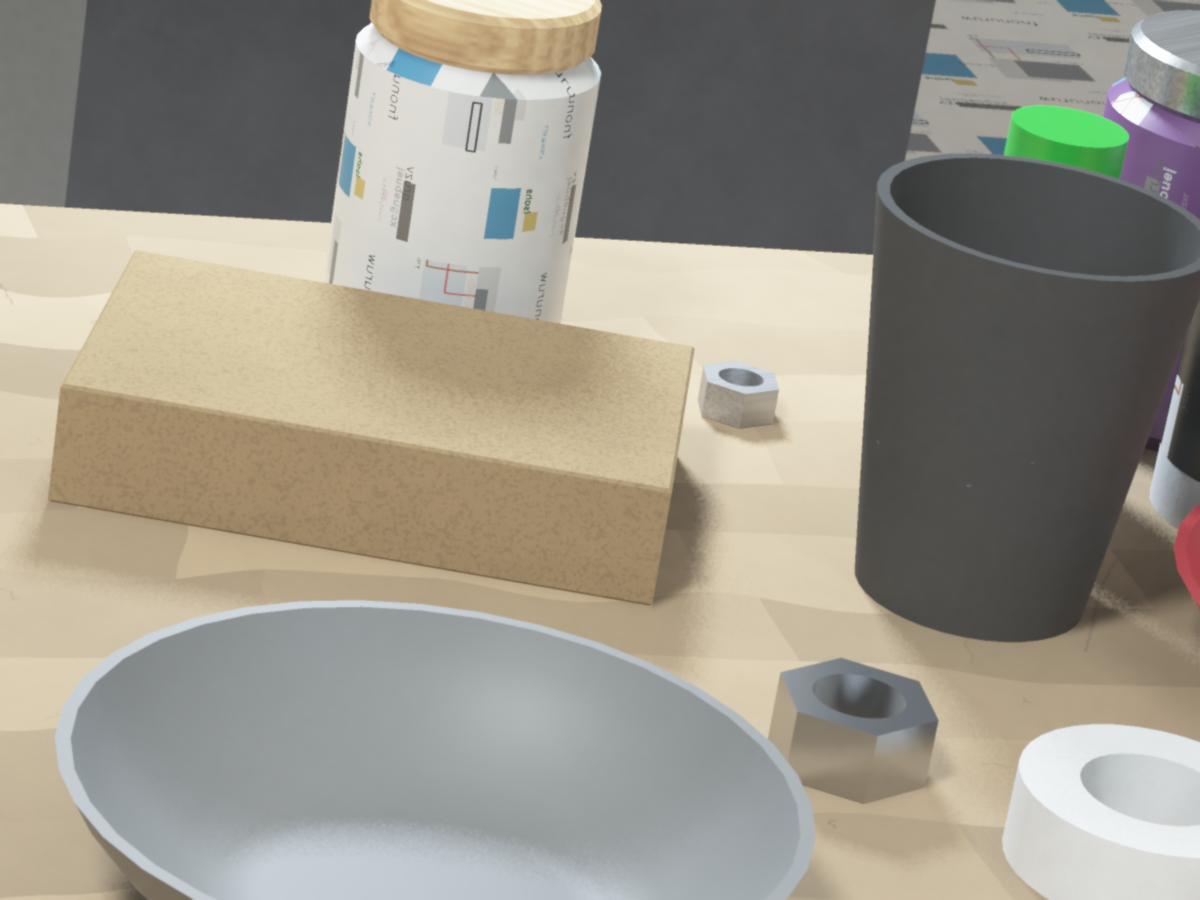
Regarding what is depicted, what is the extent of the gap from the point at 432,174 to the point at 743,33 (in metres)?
1.070

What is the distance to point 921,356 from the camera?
3.124ft

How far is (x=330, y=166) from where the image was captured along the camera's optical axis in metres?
2.070

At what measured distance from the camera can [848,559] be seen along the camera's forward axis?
100.9cm

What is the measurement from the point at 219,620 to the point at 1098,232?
0.266 metres

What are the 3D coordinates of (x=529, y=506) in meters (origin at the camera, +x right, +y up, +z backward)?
(-0.016, -0.013, -0.959)

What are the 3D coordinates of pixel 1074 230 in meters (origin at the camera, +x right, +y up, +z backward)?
(0.116, 0.054, -1.002)

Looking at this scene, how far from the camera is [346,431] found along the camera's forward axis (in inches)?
37.67

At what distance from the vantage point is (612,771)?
0.853 meters

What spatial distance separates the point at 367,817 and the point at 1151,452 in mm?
335

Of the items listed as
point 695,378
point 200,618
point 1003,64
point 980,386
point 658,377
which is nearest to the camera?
point 200,618

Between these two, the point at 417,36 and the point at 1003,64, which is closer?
the point at 417,36

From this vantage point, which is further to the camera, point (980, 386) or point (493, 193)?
point (493, 193)

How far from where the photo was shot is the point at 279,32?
2.034 m

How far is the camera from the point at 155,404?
95.7 centimetres

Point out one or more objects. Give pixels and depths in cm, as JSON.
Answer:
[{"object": "cup", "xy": [1011, 384], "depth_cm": 94.3}, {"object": "jar", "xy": [466, 152], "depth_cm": 103.5}]

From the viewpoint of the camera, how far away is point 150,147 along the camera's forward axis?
204.3 cm

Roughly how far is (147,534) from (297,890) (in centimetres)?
17.0
